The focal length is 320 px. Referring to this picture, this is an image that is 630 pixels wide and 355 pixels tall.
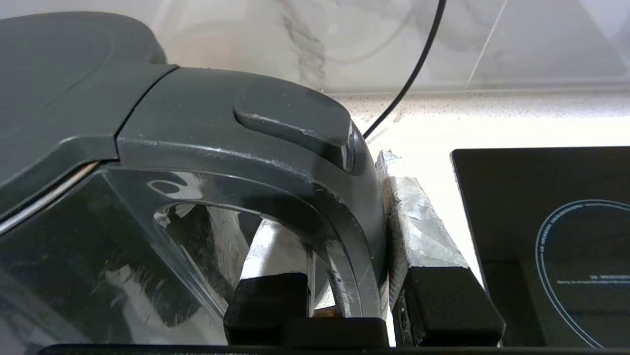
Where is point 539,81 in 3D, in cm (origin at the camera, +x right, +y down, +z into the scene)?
(30.5, -13.7, 42.8)

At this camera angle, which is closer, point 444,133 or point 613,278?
point 613,278

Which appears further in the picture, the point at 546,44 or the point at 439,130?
the point at 439,130

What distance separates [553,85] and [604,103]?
8.4cm

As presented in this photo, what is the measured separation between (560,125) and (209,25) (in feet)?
1.63

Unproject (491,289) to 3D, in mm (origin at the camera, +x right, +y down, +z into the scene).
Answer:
(193, 116, 344)

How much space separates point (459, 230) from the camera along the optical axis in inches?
15.09

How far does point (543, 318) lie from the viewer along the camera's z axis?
1.069ft

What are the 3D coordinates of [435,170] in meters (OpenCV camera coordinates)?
(0.164, -0.016, 0.431)

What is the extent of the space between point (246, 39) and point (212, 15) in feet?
0.15

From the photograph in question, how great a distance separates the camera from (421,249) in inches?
3.11

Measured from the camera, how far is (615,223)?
1.233ft

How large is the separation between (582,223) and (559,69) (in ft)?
0.65

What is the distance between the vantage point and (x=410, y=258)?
77 millimetres

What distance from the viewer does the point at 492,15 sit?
35.2cm

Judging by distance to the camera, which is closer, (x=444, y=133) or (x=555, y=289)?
(x=555, y=289)

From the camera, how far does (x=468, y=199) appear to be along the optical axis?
15.83 inches

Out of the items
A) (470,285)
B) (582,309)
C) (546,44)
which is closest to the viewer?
(470,285)

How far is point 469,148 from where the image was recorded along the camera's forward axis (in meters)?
0.44

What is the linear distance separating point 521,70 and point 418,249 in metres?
0.45

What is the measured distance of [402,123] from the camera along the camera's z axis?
47.3cm

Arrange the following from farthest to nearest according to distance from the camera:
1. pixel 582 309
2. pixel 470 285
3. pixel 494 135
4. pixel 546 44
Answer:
pixel 494 135 → pixel 546 44 → pixel 582 309 → pixel 470 285
